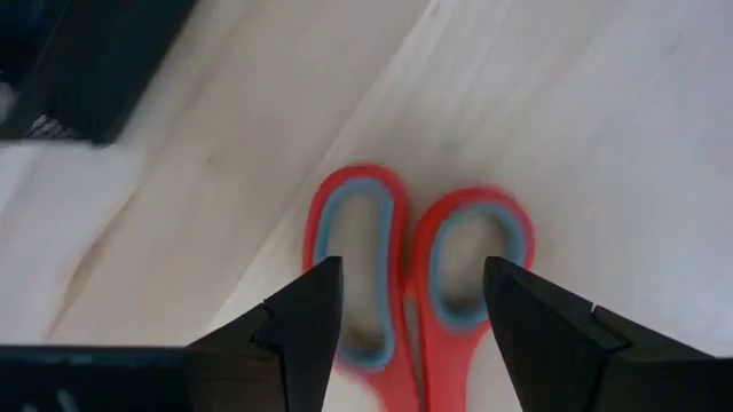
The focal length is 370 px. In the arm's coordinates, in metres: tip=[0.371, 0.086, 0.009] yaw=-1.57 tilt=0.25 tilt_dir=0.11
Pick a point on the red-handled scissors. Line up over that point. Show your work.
Red-handled scissors: at (418, 275)
Spot straight below the gripper: (401, 263)
Gap right in the picture ~ 0.006 m
Gap up in the picture ~ -0.003 m
Picture right, in the arm's axes = (cos(yaw), sin(yaw)) = (cos(-1.57), sin(-1.57)) = (0.001, -1.000)
Picture up, in the arm's axes = (-sin(yaw), cos(yaw)) = (1.000, 0.001)
Move = gap right * picture right + gap up * picture up = 0.006 * (0.001, -1.000) + (-0.003) * (1.000, 0.001) = (-0.003, -0.006) m
Target = tip + move = (0.371, 0.086) + (-0.003, -0.006) = (0.368, 0.080) m
Distance to move = sqrt((-0.003)**2 + (-0.006)**2) = 0.007 m
Already lined up (within 0.02 m)? 0.007 < 0.02, so yes
